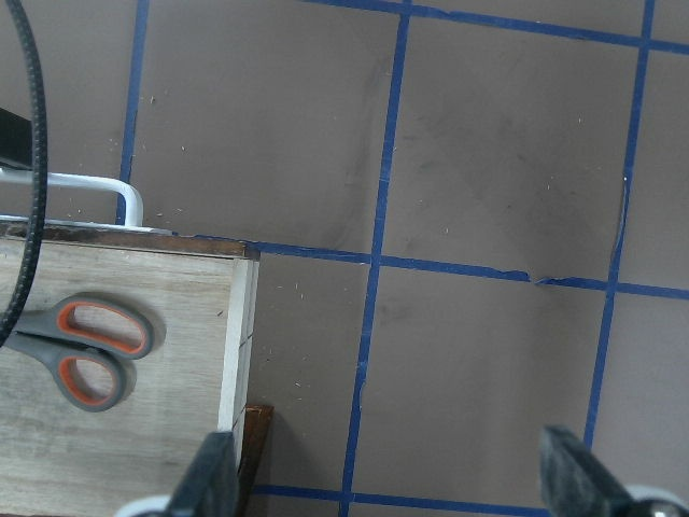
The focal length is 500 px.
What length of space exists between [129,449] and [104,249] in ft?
0.477

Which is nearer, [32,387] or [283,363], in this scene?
[32,387]

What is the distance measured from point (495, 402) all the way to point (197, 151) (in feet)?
1.246

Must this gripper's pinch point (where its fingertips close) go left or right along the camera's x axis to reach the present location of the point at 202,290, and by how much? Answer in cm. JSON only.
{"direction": "left", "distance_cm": 11.6}

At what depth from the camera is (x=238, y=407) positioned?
1.096 feet

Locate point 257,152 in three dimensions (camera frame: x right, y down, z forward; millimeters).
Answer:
(-83, -102, 474)

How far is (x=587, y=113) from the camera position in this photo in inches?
19.08

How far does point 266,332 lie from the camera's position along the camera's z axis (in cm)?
48.5

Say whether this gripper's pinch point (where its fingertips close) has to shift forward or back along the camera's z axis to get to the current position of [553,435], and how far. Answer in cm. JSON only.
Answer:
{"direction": "back", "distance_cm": 2.3}

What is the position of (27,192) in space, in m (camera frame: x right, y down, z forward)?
(-0.299, -0.064, 0.467)

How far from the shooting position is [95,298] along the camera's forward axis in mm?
355

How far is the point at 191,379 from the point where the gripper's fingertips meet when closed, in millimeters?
238

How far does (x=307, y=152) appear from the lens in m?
0.476

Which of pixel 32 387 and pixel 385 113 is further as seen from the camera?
pixel 385 113

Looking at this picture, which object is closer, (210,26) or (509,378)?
(210,26)

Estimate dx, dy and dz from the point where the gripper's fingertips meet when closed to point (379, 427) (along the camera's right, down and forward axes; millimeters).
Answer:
(21, 108, 335)

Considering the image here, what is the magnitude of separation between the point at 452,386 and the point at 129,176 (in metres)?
0.372

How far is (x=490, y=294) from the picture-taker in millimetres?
492

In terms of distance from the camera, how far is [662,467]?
51.2cm

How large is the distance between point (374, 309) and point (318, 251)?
0.079 meters

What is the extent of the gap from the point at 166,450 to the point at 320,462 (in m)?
0.181

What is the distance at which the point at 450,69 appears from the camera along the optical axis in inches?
18.75

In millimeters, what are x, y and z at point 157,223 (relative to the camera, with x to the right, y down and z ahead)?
(-178, -35, 475)

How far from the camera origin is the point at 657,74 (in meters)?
0.485

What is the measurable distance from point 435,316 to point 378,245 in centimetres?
9.0
